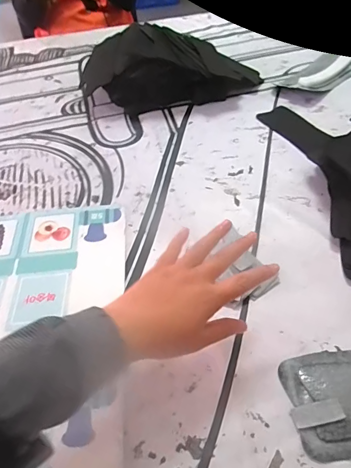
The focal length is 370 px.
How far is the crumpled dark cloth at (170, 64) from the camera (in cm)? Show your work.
Edges: (85, 98), (257, 71)
Real size ≈ 36.1 cm
Size in pixels = √((257 - 85)² + (98 - 71)²) = 174 px
Distance from the camera = focal length · real size / size in pixels = 370 · 36.1 / 174 = 76.8 cm
